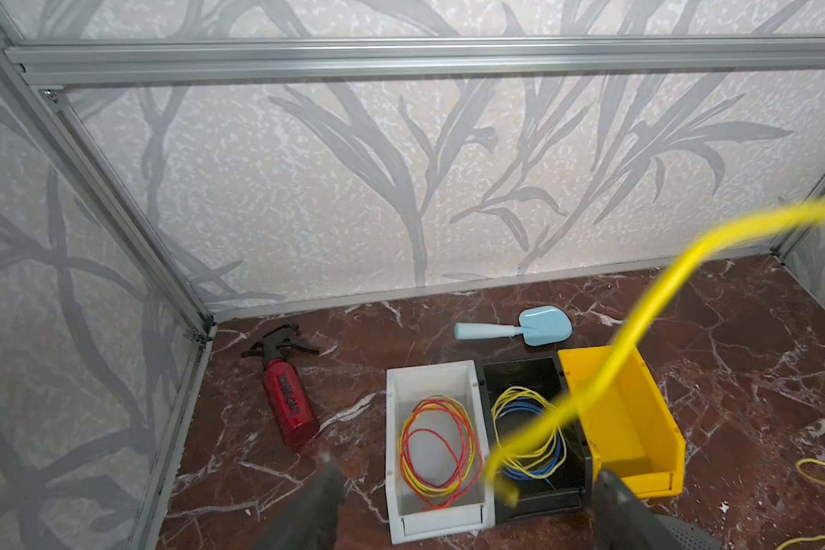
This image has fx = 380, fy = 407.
hand lateral shift for the white bin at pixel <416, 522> (m; use signs: + is right) = -0.052
remaining stroke from the jaw tips to the white bin (m) = 0.210
Up/down (gripper camera) from the tool axis to the white bin = down
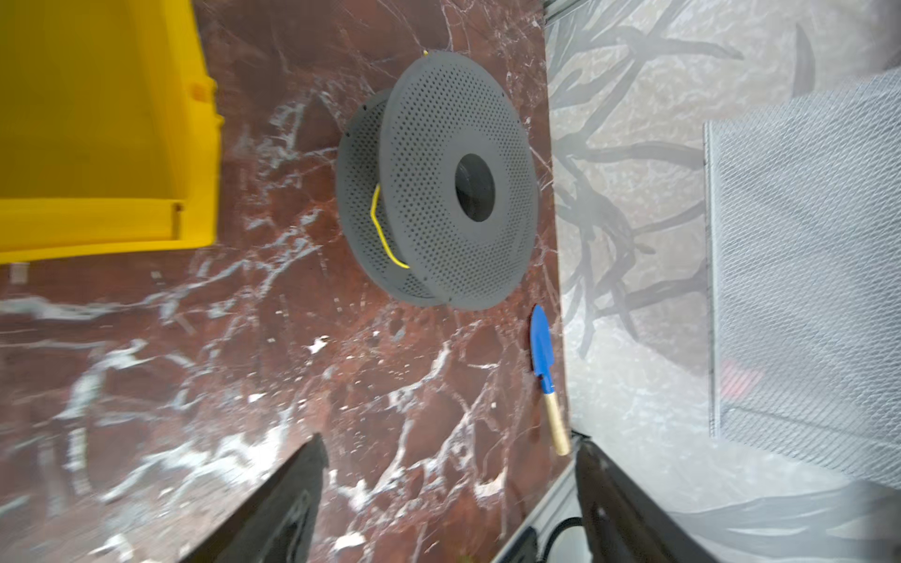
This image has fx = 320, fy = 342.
hand lateral shift for the yellow bin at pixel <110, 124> (m; positive means right) = -0.177
remaining stroke from the jaw tips to the yellow bin (m) = 0.125
Up/down (gripper camera) from the tool axis to the grey spool at pixel <455, 153> = up
